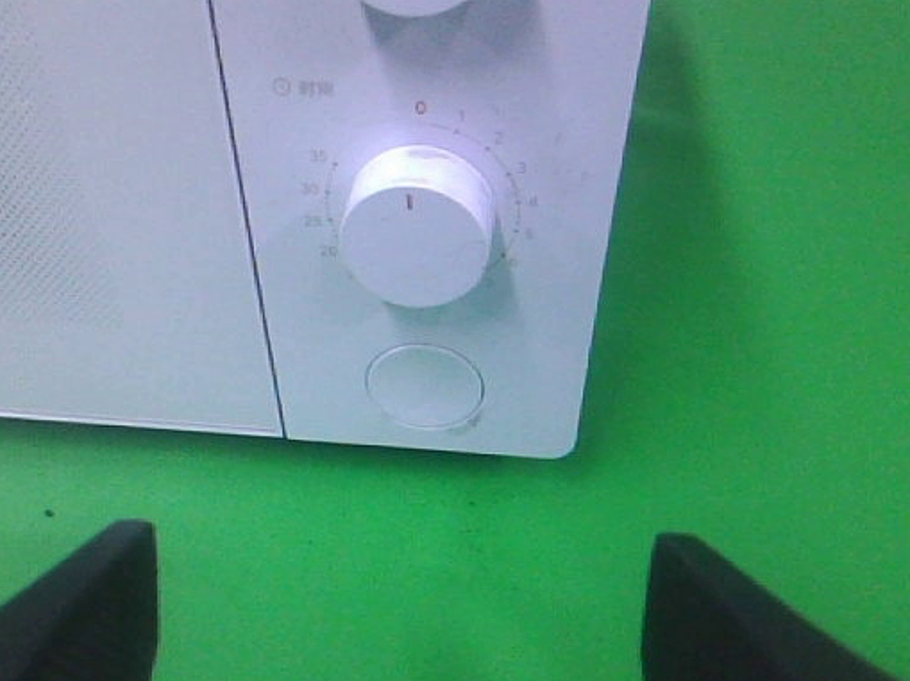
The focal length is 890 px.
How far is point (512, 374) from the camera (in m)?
0.26
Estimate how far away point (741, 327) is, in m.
0.36
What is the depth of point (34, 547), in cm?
28.0
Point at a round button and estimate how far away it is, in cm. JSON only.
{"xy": [428, 386], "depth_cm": 26.4}
